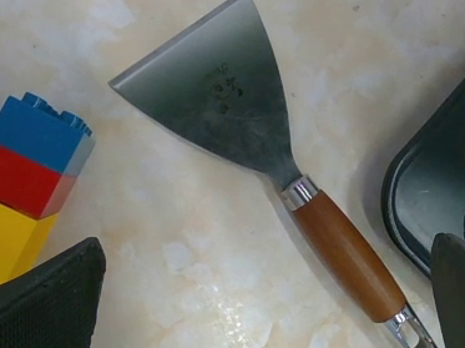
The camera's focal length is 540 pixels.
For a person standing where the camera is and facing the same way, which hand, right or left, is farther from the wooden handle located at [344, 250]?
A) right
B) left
B)
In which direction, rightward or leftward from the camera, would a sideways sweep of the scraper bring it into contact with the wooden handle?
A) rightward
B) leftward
A)
